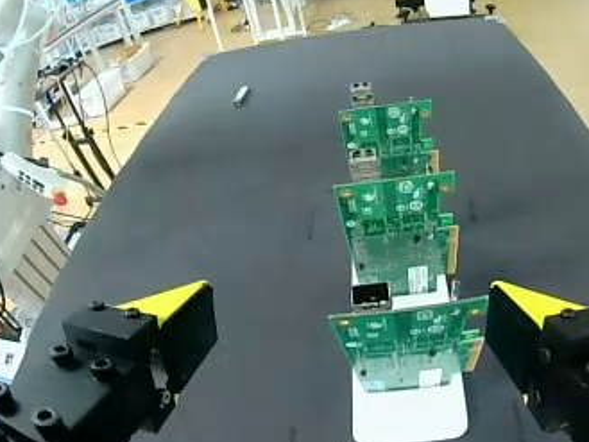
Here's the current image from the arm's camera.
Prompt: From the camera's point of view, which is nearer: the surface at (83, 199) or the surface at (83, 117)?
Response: The surface at (83, 199)

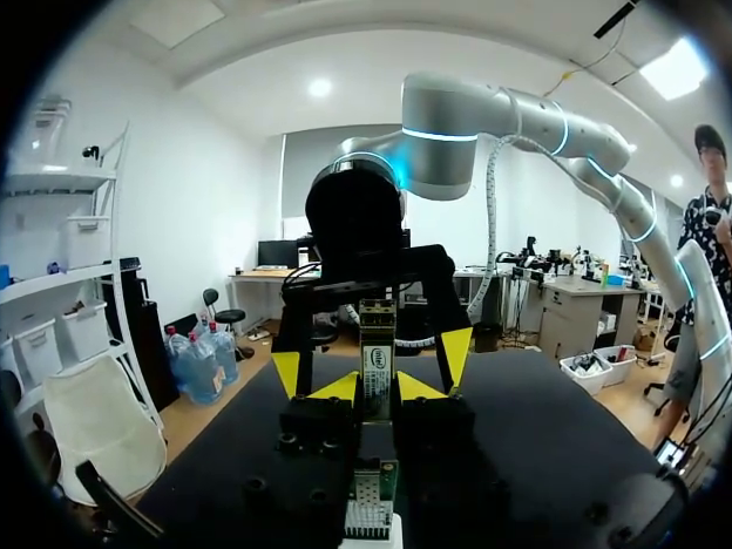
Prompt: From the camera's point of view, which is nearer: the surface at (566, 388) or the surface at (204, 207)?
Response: The surface at (566, 388)

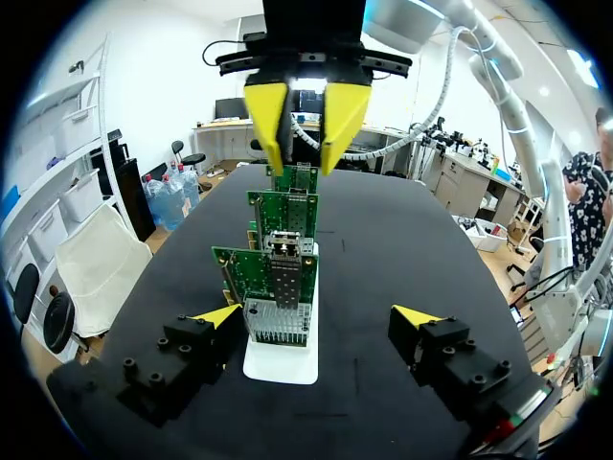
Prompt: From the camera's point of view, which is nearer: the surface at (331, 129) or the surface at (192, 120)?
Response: The surface at (331, 129)

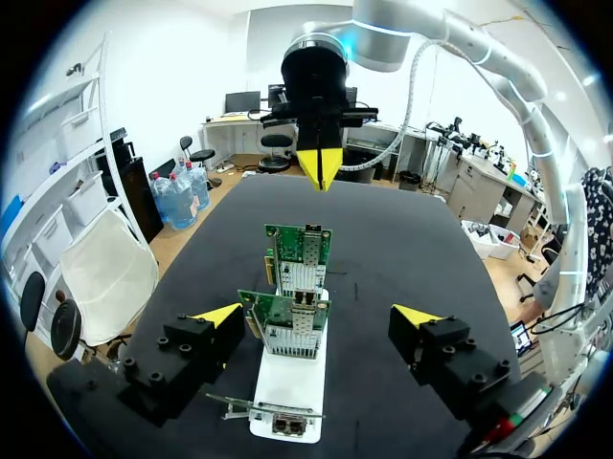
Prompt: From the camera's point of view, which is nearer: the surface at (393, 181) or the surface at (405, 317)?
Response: The surface at (405, 317)

